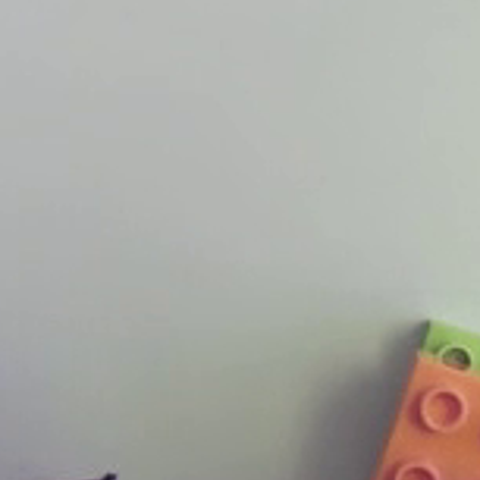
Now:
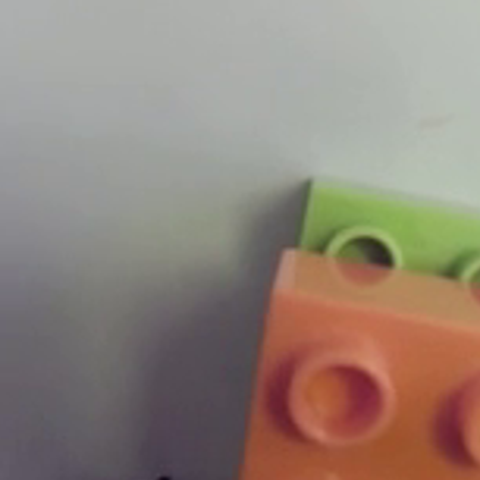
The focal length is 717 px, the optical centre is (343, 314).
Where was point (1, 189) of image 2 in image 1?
[245, 295]
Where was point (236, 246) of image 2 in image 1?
[381, 350]
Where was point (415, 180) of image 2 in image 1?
out of view
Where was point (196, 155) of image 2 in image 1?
[366, 296]
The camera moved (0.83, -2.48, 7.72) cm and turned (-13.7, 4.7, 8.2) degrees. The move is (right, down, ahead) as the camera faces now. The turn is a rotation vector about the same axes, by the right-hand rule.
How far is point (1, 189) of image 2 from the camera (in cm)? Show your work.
Match in image 1: (245, 295)
Lens distortion: too large to triangulate
Depth ≈ 10.0 cm
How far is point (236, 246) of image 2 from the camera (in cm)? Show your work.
Match in image 1: (381, 350)
Lens distortion: small
With the camera's turn undone = (381, 350) rotated by (13.7, -4.7, -8.2) degrees = (315, 176)
Disparity in x = 315 − 236 = 79 px
Pixels from centre = 315 − 343 = -28 px
Depth = (focal length × move right − pixels from centre × move ahead) ÷ disparity = (717 × 0.83 − (-28) × 7.72) ÷ 79 = (595.11 − (-216.16)) ÷ 79 = 811.27 ÷ 79 = 10.3 cm
